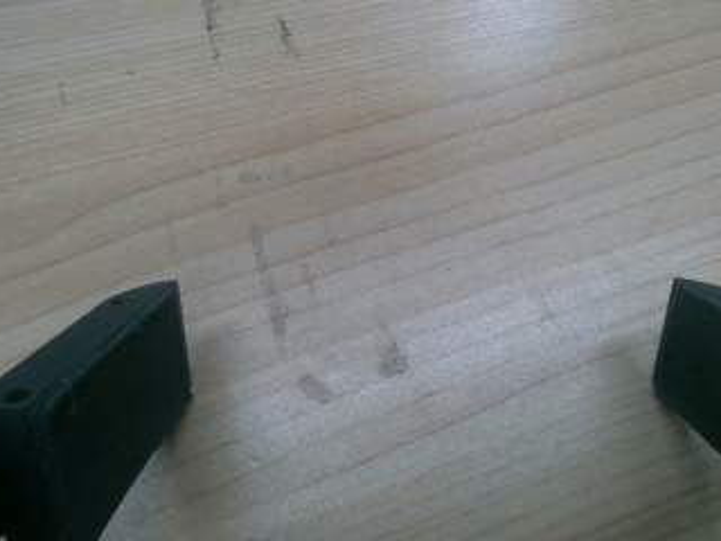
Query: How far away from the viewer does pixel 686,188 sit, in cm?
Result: 11.8 cm or so.
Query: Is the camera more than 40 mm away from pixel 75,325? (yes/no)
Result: yes
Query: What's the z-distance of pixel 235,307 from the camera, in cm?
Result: It's roughly 10.8 cm from the lens.
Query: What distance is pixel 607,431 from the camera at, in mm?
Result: It's roughly 94 mm from the lens.
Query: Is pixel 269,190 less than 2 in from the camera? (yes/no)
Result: no
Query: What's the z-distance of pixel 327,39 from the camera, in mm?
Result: Close to 143 mm.
